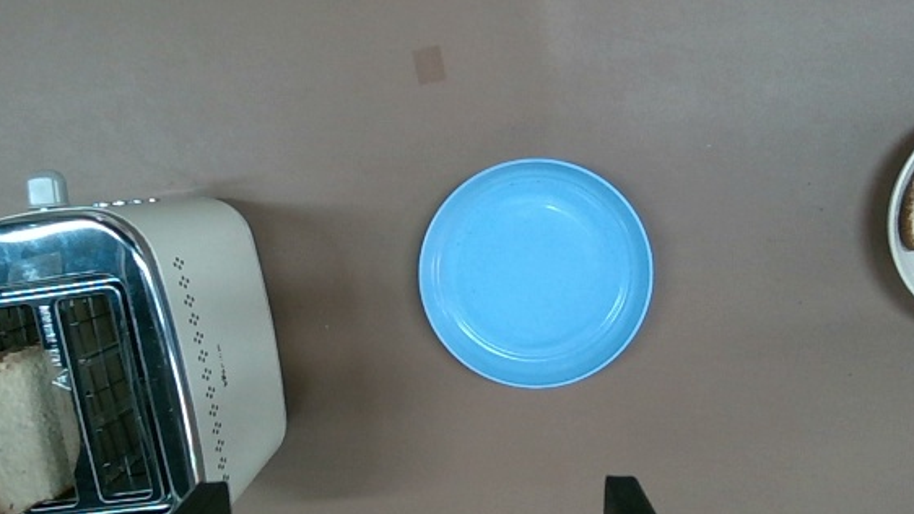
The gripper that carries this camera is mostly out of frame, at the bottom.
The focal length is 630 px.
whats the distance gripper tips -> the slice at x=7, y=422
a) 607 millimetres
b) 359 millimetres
b
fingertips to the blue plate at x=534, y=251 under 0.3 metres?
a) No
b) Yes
a
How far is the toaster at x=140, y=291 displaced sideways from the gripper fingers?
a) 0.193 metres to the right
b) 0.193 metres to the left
b
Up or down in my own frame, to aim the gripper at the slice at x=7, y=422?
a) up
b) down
b
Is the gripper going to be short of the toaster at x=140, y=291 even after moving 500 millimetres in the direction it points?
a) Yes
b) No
b
